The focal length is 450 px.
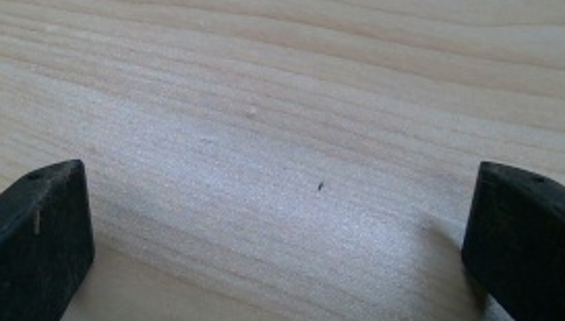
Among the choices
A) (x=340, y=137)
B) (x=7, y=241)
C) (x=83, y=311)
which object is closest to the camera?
(x=7, y=241)

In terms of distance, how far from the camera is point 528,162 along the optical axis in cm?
11.6

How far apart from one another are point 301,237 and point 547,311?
4.7cm

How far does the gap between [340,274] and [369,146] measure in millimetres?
34

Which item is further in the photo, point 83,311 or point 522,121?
point 522,121

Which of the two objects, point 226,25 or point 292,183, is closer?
point 292,183

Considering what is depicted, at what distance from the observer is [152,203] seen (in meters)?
0.102

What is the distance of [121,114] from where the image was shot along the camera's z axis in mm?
113

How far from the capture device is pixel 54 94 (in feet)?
0.373

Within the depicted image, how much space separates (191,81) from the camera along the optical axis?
0.119 metres

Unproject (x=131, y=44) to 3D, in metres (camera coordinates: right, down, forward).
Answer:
(-0.043, -0.033, 0.124)

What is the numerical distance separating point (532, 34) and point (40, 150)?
13.9cm

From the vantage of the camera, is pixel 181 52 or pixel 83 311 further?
pixel 181 52

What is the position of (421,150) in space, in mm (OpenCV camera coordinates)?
(34, -3, 115)

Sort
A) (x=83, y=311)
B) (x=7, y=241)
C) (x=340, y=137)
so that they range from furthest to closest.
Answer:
1. (x=340, y=137)
2. (x=83, y=311)
3. (x=7, y=241)

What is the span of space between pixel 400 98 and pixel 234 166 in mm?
48

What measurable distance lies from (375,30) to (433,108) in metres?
0.029

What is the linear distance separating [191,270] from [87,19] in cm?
8.1

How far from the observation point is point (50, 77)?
11.6cm

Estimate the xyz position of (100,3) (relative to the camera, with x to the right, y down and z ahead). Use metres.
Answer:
(-0.054, -0.047, 0.130)

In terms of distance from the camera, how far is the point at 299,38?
12.9 cm

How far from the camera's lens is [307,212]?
0.343 ft

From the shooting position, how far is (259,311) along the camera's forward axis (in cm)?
9.3
